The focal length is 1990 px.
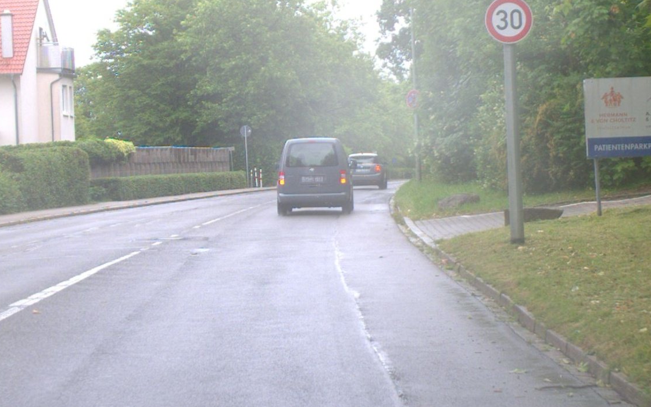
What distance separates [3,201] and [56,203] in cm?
697

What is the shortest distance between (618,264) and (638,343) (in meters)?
6.98

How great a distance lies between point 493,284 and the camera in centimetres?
2180

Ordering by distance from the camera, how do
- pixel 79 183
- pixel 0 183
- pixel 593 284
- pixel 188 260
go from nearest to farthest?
1. pixel 593 284
2. pixel 188 260
3. pixel 0 183
4. pixel 79 183

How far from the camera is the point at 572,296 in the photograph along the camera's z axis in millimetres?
17187

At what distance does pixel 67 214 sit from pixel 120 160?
2079 cm

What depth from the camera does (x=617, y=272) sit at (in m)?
19.8

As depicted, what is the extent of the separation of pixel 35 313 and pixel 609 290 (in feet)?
18.1

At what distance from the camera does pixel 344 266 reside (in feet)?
83.2

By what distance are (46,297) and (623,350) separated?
8.59 m

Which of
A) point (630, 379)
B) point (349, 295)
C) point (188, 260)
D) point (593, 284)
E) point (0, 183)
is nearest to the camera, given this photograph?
point (630, 379)

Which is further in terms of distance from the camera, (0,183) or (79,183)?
(79,183)

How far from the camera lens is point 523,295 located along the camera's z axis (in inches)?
754

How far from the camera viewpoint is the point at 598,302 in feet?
53.9

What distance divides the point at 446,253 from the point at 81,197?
39.8 meters

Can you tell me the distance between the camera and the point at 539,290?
61.8 ft

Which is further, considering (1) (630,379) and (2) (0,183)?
(2) (0,183)

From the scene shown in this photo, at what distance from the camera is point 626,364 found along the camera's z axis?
43.2 ft

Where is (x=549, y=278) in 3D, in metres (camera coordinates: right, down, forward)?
(2.20, 0.73, 19.64)

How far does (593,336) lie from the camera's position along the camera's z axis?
14.8m

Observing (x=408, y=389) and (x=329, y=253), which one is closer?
(x=408, y=389)

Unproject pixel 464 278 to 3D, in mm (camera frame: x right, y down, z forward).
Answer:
(1581, 852, 22730)

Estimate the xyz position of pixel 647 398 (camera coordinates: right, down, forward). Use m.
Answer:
(1.94, 1.16, 12.06)
